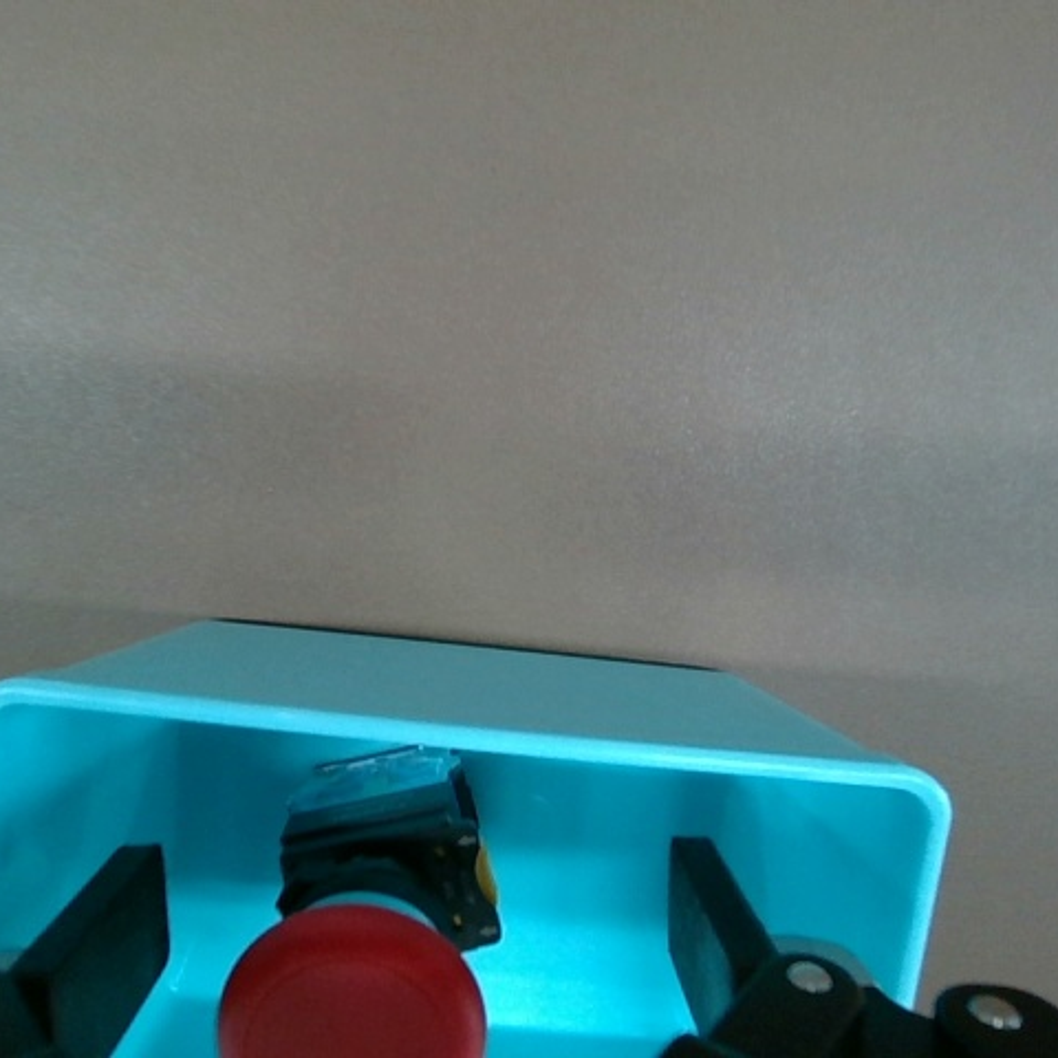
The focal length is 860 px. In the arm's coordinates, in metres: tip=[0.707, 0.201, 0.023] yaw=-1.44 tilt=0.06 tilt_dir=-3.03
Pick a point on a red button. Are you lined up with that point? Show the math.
Red button: at (358, 970)
Spot straight below the gripper: (422, 861)
Gap right in the picture ≈ -0.005 m
Gap up in the picture ≈ 0.012 m, ignoring height (the point only appears below the landing spot because of the viewpoint)
Picture right, in the arm's axes = (cos(yaw), sin(yaw)) = (cos(-1.44), sin(-1.44)) = (0.130, -0.991)
Picture up, in the arm's axes = (-sin(yaw), cos(yaw)) = (0.991, 0.130)
Move = gap right * picture right + gap up * picture up = -0.005 * (0.130, -0.991) + 0.012 * (0.991, 0.130) = (0.011, 0.007) m
Target = tip + move = (0.707, 0.201) + (0.011, 0.007) = (0.718, 0.208) m
Length of the move = sqrt(0.011^2 + 0.007^2) = 0.013 m
Lined up (within 0.02 m)? 0.013 < 0.02, so yes
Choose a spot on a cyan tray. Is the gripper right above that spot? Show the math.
Cyan tray: at (54, 728)
Spot straight below the gripper: (422, 861)
Gap right in the picture ≈ -0.057 m
Gap up in the picture ≈ 0.036 m
Picture right, in the arm's axes = (cos(yaw), sin(yaw)) = (cos(-1.44), sin(-1.44)) = (0.130, -0.991)
Picture up, in the arm's axes = (-sin(yaw), cos(yaw)) = (0.991, 0.130)
Move = gap right * picture right + gap up * picture up = -0.057 * (0.130, -0.991) + 0.036 * (0.991, 0.130) = (0.028, 0.061) m
Target = tip + move = (0.707, 0.201) + (0.028, 0.061) = (0.735, 0.262) m
Length of the move = sqrt(0.028^2 + 0.061^2) = 0.067 m
Lined up (within 0.02 m)? 0.067 >= 0.02, so no
